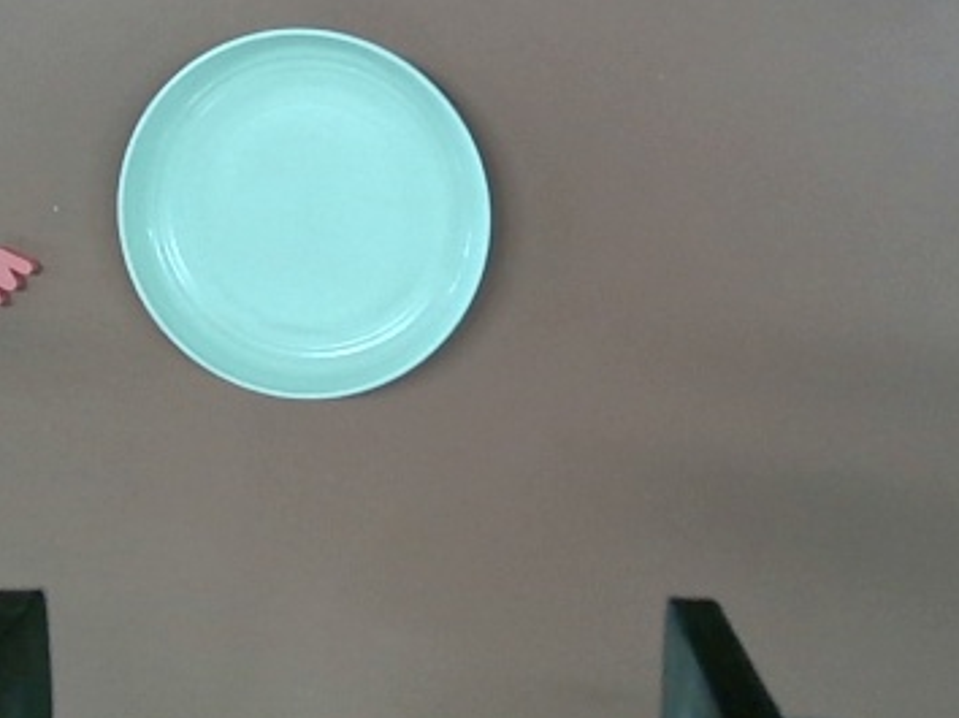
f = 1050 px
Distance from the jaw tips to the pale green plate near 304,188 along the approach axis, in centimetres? 41.5 cm.
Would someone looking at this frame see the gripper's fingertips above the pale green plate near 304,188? No.
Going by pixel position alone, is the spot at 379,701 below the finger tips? Yes.
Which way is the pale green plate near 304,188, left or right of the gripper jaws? Left.
